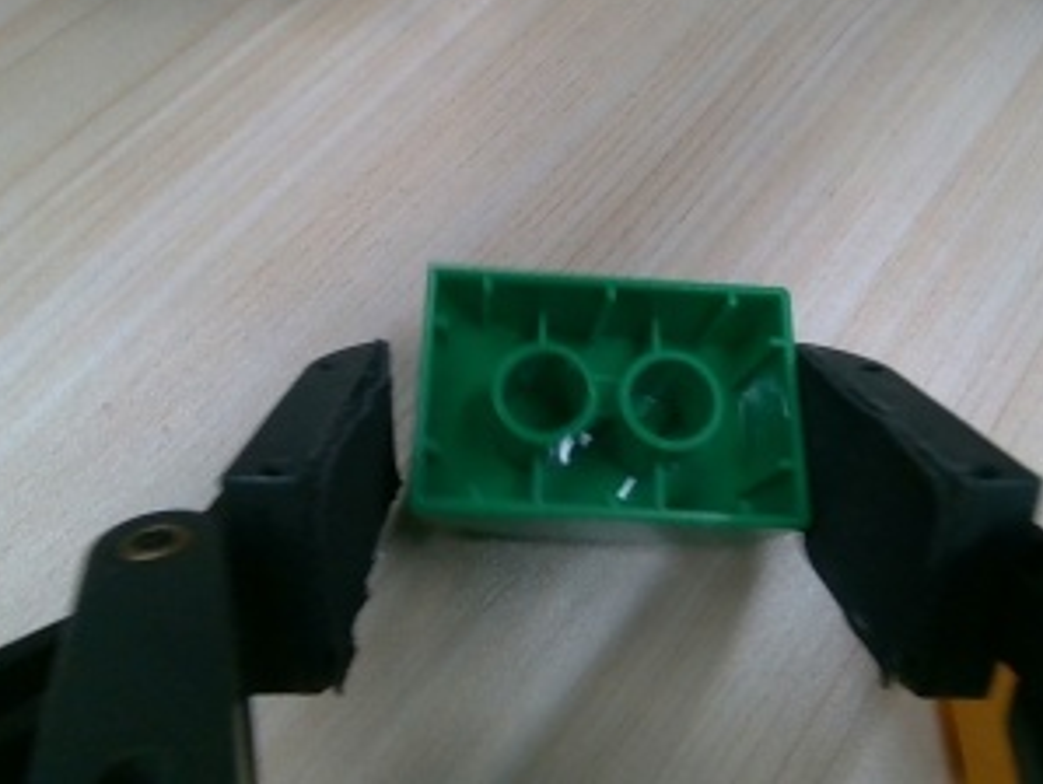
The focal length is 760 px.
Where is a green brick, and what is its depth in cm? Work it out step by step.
Position in the image: (610, 393)
Edge pixels: (607, 523), (623, 282)
Apparent size = √((623 - 607)² + (523 - 282)²) = 242 px
Physical size ≈ 2.9 cm
Depth = focal length · physical size / apparent size = 760 · 2.9 / 242 = 9.1 cm
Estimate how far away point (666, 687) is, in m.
0.106
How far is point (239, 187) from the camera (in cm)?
13.0
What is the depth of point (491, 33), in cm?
14.5
